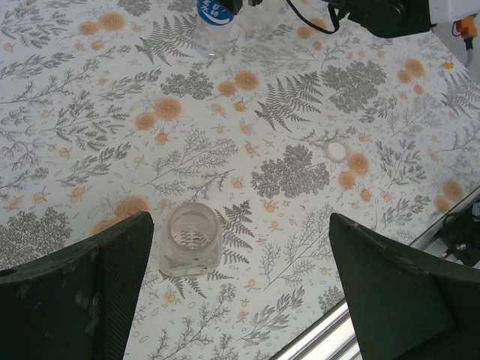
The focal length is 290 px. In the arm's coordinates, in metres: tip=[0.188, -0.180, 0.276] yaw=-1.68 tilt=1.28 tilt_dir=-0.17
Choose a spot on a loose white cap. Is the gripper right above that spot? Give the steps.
Loose white cap: at (336, 151)
Spot straight below the gripper: (203, 269)
Error right in the image ≈ 0.213 m
Error up in the image ≈ 0.197 m
Image right, in the arm's axes = (cos(yaw), sin(yaw)) = (cos(-1.68), sin(-1.68)) = (-0.109, -0.994)
Image up, in the arm's axes = (-sin(yaw), cos(yaw)) = (0.994, -0.109)
Move = error right × image right + error up × image up = 0.213 × (-0.109, -0.994) + 0.197 × (0.994, -0.109) = (0.173, -0.233) m
Goal = tip + move = (0.188, -0.180) + (0.173, -0.233) = (0.361, -0.413) m
Length of the move = √(0.173² + (-0.233)²) = 0.290 m
Lined up (within 0.02 m)? 0.290 ≥ 0.02, so no
